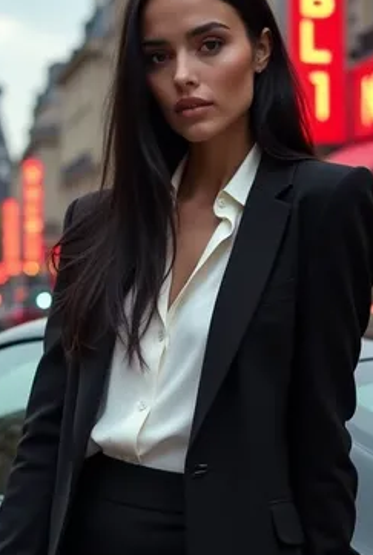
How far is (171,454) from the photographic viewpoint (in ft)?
5.93

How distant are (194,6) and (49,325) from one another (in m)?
0.47

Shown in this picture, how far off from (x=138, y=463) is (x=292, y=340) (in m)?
0.25

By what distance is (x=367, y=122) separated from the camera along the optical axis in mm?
21690

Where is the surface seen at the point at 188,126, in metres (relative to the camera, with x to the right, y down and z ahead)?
(0.00, -0.19, 1.90)

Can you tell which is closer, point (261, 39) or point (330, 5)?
point (261, 39)

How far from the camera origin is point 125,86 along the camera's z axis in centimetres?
196

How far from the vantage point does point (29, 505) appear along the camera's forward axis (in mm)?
1944

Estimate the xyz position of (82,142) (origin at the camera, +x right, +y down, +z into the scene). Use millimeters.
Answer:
(-4644, -6000, 65570)

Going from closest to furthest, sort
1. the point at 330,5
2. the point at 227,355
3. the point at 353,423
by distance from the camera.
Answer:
the point at 227,355 < the point at 353,423 < the point at 330,5

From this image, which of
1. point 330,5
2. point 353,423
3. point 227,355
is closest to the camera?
point 227,355

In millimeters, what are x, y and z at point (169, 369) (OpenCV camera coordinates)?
(-21, 115, 1836)

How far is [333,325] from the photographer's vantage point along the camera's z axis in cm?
180

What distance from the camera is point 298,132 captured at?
76.5 inches

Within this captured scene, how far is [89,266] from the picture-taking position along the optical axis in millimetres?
1967

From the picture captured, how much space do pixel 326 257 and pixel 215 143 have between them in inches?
9.6

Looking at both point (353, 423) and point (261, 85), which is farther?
point (353, 423)

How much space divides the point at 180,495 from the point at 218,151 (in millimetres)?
464

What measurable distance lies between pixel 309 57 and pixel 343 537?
18.6 meters

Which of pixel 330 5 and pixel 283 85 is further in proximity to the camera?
pixel 330 5

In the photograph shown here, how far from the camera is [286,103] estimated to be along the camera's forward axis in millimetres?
1938

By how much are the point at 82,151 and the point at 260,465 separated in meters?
64.0

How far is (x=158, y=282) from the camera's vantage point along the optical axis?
1.89 meters
